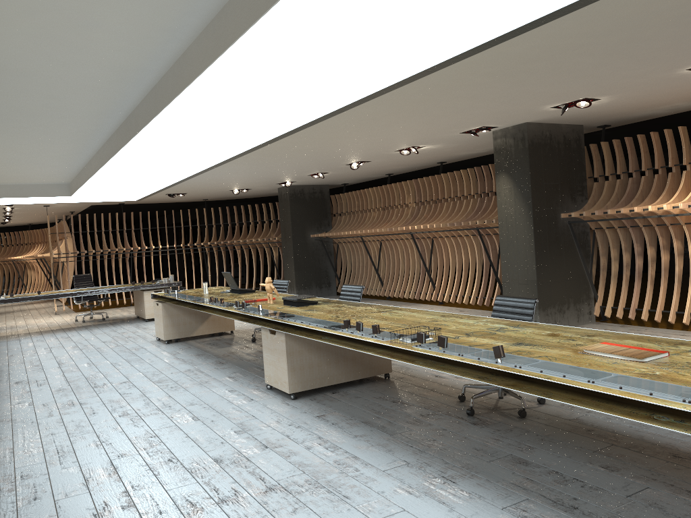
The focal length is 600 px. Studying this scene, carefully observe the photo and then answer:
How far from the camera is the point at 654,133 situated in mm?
7657

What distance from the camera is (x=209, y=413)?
17.0 ft

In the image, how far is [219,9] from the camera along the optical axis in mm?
3364

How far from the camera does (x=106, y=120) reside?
5.95 metres

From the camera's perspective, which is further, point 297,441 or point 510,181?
point 510,181

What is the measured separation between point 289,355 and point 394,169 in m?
7.72

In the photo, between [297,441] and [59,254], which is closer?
[297,441]

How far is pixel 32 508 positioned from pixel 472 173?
879 cm

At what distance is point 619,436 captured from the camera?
3.95m

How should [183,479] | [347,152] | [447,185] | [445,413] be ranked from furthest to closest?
[447,185]
[347,152]
[445,413]
[183,479]

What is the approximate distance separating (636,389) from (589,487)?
1.12 meters

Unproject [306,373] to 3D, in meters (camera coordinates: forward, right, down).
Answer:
(5.50, -0.36, 1.15)

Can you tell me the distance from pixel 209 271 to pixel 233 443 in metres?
12.7

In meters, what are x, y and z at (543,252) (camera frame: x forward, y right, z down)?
(7.94, 2.63, 0.05)

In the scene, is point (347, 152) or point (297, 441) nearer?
point (297, 441)

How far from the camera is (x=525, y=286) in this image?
8.05 m

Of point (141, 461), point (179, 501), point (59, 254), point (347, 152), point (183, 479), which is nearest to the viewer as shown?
point (179, 501)

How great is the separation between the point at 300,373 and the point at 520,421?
6.60ft

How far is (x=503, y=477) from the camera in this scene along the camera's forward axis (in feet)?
11.3

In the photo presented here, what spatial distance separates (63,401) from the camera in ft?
19.6

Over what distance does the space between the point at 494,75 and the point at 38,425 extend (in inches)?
198

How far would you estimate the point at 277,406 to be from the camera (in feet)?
17.2

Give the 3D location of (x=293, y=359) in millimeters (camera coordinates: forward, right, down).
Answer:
(5443, -470, 1005)
